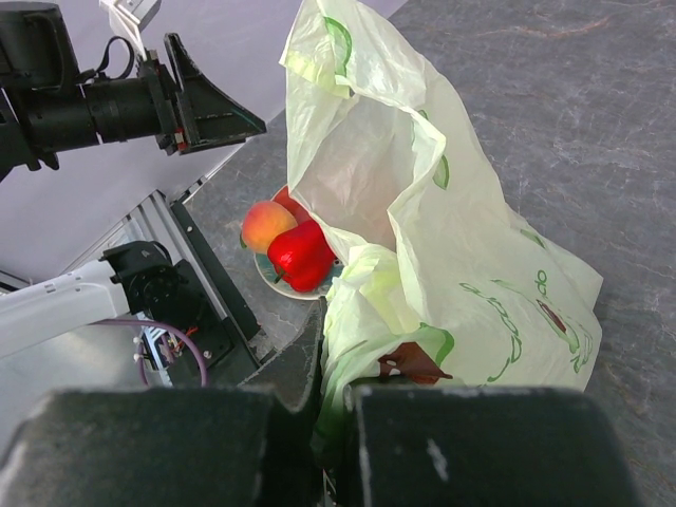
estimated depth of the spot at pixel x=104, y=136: 0.376 metres
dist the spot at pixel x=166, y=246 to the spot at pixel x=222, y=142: 0.359 metres
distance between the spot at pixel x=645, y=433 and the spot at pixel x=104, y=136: 0.548 metres
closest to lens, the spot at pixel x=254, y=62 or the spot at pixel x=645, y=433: The spot at pixel x=645, y=433
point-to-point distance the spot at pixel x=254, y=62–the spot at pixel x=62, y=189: 0.407 metres
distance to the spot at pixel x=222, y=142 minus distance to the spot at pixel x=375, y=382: 0.339 metres
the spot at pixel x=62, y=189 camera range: 0.711 metres
